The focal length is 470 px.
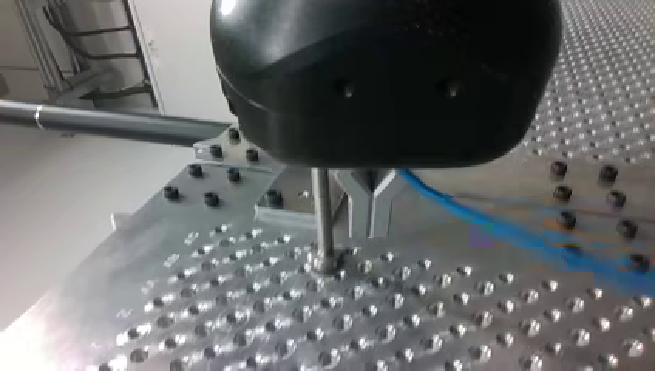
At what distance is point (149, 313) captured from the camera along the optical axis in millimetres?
225

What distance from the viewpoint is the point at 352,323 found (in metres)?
0.215

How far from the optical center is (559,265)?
241 mm

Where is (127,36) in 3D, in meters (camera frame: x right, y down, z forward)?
(-0.851, -0.678, 1.953)

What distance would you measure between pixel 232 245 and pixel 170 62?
163.5cm

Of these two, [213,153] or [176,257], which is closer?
[176,257]

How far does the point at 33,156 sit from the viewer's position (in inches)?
72.72

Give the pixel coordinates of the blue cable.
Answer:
(456,209)

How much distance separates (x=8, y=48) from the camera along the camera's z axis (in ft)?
7.212

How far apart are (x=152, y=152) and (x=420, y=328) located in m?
1.789

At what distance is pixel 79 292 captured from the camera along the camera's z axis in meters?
0.239

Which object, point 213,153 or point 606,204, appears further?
point 213,153

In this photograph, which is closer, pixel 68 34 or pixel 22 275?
pixel 22 275

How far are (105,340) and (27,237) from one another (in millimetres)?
1482

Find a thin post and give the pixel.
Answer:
[322, 220]

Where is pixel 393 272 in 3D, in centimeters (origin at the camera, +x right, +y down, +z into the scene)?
(3.1, 3.7, 24.1)

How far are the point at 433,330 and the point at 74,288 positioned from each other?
0.594ft

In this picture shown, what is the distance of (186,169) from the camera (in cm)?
34.0

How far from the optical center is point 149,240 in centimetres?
27.4
